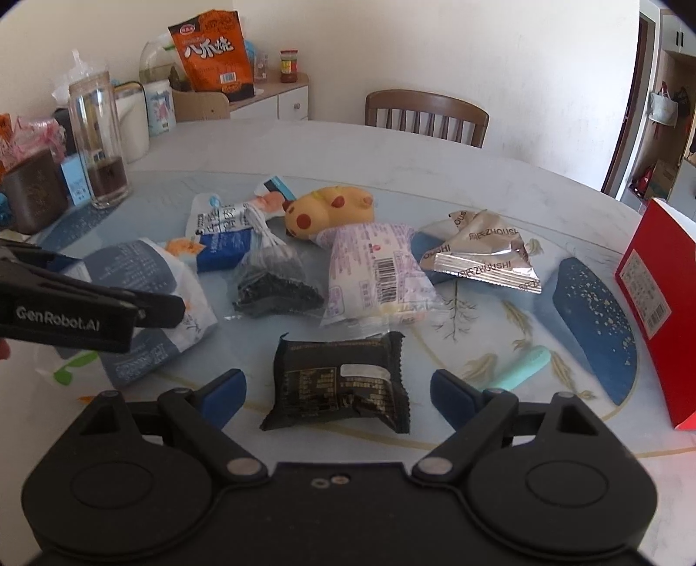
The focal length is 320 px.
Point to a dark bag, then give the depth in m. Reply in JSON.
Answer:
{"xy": [274, 283], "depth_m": 0.198}

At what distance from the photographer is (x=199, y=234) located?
268mm

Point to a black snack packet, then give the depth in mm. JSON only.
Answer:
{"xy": [344, 379], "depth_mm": 145}

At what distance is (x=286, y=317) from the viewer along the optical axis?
21.2 centimetres

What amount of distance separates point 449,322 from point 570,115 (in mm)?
1251

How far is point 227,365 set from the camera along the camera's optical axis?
18.2 centimetres

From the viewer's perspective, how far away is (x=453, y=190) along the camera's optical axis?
0.382 meters

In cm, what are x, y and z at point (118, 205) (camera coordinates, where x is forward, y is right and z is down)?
(33.4, -28.5, -12.0)

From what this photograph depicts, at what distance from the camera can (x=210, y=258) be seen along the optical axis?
0.235m

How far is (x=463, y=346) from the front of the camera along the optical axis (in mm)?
202

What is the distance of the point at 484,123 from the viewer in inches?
37.35

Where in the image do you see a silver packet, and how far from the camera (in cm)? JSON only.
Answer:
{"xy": [479, 257], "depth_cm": 22.0}

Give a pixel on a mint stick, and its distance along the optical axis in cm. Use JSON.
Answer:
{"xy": [518, 370], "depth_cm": 18.1}

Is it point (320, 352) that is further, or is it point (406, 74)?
point (406, 74)

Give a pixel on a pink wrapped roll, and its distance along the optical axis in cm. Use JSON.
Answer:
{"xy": [374, 270], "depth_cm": 19.2}

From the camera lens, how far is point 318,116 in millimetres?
1148

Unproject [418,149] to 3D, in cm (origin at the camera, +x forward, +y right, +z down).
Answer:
(49.3, 13.0, -24.9)

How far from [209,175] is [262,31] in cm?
104.5

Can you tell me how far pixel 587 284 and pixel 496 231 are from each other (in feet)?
0.472

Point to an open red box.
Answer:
[653,283]

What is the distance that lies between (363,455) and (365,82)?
124.4 cm

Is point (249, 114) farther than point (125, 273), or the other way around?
point (249, 114)

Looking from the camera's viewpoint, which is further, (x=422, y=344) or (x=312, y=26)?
(x=312, y=26)
